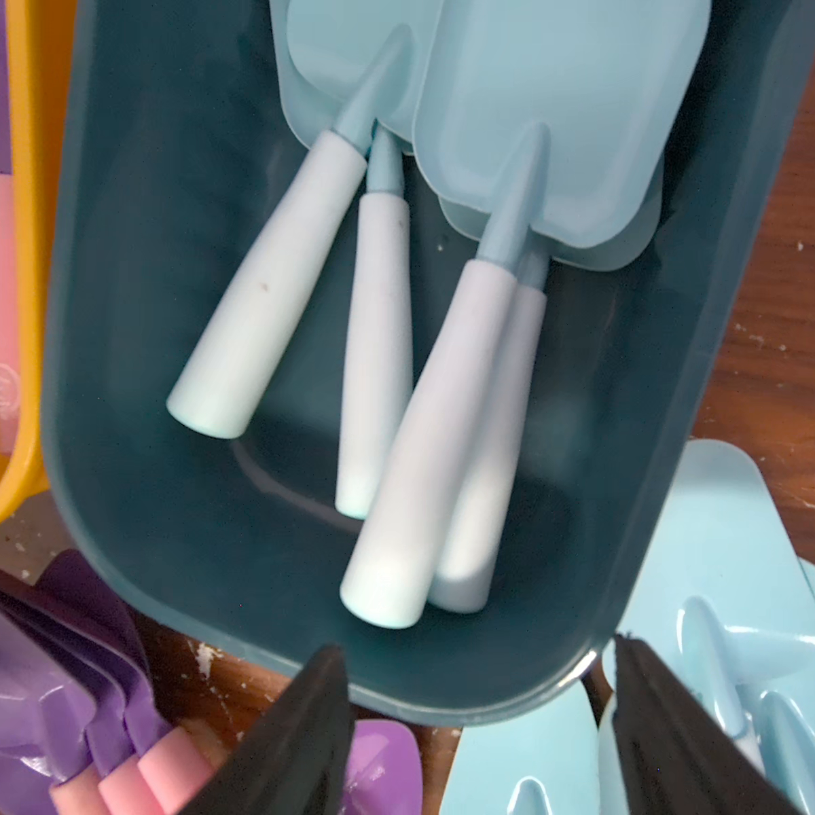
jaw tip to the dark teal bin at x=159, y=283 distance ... 150 mm
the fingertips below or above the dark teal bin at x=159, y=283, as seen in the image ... below
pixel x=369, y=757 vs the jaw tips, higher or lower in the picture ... lower
